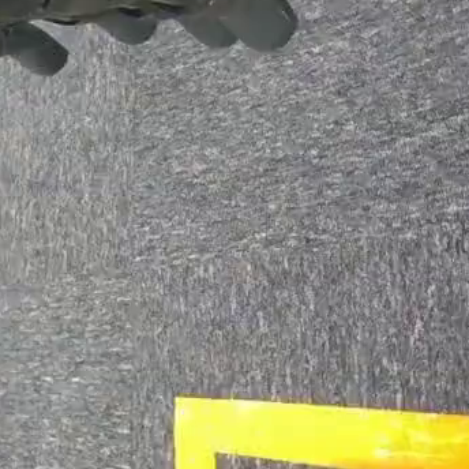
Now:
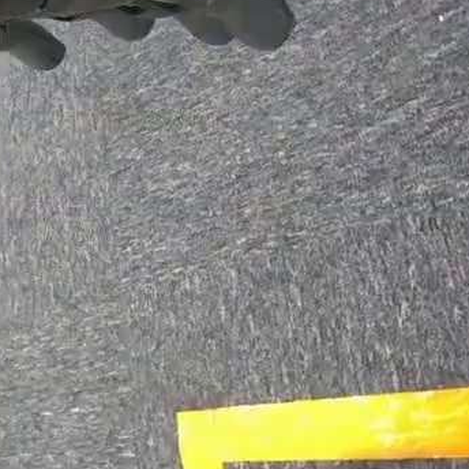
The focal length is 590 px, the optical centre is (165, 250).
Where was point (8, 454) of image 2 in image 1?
[6, 413]
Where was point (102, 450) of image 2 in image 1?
[98, 422]
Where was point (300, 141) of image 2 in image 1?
[334, 142]
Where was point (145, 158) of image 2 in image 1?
[173, 138]
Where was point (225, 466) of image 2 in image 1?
[217, 457]
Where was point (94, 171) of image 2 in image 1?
[121, 144]
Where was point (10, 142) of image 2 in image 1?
[39, 103]
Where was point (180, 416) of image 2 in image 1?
[178, 401]
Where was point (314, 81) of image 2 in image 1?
[357, 81]
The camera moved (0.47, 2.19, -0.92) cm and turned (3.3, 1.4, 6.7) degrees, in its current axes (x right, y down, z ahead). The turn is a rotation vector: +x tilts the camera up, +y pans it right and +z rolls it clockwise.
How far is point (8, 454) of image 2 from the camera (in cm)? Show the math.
Same point in image 1: (6, 413)
Lens distortion: small
Corrected for the turn = (6, 413) rotated by (-3.3, -1.4, -6.7) degrees = (10, 470)
Disparity in y = 470 - 454 = 16 px
Pixels from centre = 470 - 250 = 220 px
Depth = (focal length · move down - pixels from centre · move ahead) / disparity = (590 · 2.19 - 220 · (-0.92)) / 16 = (1292.1 - (-202.4)) / 16 = 1494.5 / 16 = 93.4 cm
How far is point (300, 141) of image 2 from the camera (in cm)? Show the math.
Same point in image 1: (334, 142)
Lens distortion: small
Corrected for the turn = (334, 142) rotated by (-3.3, -1.4, -6.7) degrees = (305, 160)
Disparity in y = 160 - 141 = 19 px
Pixels from centre = 160 - 250 = -90 px
Depth = (focal length · move down - pixels from centre · move ahead) / disparity = (590 · 2.19 - (-90) · (-0.92)) / 19 = (1292.1 - 82.8) / 19 = 1209.3 / 19 = 63.6 cm
